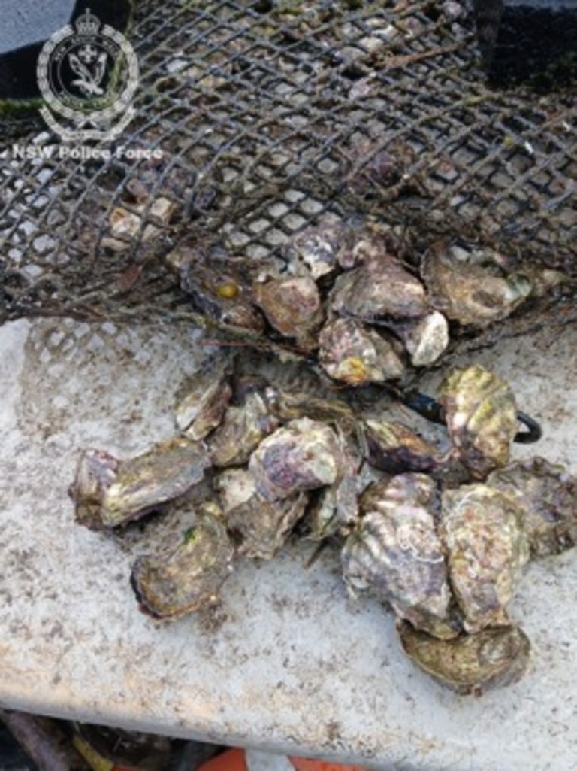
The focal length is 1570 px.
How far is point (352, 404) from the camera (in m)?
0.881
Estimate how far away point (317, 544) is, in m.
0.848
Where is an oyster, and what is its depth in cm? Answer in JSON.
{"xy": [401, 552], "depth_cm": 78.5}
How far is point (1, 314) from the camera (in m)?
0.895
